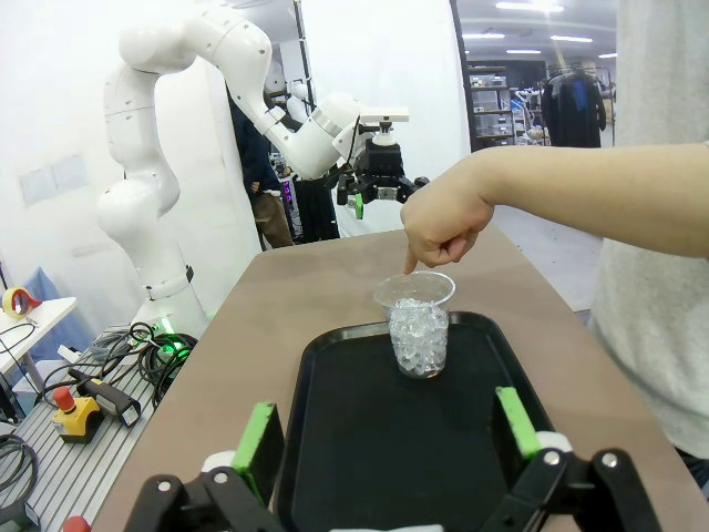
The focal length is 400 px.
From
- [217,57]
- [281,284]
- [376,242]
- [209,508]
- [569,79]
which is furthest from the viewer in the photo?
[569,79]

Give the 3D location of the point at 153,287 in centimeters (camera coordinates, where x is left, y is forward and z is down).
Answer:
(41.5, 80.3, 1.9)

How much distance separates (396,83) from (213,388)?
2.123 meters

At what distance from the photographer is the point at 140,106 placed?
67.1 centimetres

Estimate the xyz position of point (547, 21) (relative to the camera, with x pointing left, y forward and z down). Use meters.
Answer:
(-2.913, 4.481, -3.717)

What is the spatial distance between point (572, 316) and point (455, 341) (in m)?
0.163

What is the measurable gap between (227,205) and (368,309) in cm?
144.4

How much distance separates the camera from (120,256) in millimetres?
1987

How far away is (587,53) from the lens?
15.205ft

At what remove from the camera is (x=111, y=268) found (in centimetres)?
201.9

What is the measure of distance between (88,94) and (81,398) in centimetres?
173.3

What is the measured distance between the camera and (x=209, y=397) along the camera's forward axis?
0.486 meters

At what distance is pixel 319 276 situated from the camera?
781 millimetres

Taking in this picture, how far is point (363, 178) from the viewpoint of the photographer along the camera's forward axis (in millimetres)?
596

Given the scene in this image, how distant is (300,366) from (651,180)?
42.6 centimetres

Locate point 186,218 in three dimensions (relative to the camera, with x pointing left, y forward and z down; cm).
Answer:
(79.5, 189.4, -29.9)

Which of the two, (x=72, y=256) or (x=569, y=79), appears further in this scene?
(x=569, y=79)

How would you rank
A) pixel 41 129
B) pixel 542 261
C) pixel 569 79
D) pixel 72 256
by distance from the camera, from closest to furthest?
pixel 41 129
pixel 72 256
pixel 542 261
pixel 569 79

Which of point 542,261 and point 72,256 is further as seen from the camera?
point 542,261

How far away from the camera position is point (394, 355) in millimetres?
492

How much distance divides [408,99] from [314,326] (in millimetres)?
1966

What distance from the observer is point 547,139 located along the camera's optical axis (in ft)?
14.444

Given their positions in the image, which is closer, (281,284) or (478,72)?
(281,284)
